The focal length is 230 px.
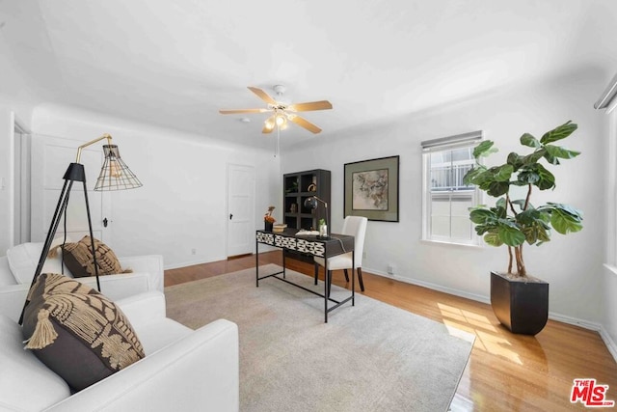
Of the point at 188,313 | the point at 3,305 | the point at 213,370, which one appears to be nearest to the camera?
the point at 213,370

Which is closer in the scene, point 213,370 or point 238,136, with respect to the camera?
point 213,370

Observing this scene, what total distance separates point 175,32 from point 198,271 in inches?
136

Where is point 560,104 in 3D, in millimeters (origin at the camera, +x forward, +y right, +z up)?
(2326, 2516, 1010)

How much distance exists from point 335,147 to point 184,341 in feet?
13.2

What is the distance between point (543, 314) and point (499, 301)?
0.95 ft

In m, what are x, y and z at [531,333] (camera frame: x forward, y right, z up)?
(2.08, 1.99, -1.13)

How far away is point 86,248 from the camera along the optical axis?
1878mm

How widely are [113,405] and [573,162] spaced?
3.66 m

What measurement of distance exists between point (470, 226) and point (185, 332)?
10.6 feet

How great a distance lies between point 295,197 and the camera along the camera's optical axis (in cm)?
520

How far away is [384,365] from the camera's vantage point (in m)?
1.72

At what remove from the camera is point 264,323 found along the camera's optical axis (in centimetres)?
227

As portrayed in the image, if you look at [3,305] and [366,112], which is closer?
[3,305]

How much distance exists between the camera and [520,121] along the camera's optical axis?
255cm

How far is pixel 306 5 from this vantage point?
1.47 m

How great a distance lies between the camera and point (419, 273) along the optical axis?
131 inches

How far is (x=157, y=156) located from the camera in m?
4.02

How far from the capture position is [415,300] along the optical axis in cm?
283

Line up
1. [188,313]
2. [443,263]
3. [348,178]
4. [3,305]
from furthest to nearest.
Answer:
[348,178] → [443,263] → [188,313] → [3,305]

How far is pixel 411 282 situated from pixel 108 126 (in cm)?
512

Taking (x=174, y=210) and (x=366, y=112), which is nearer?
(x=366, y=112)

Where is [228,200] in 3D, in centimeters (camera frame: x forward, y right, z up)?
(495, -171, 12)
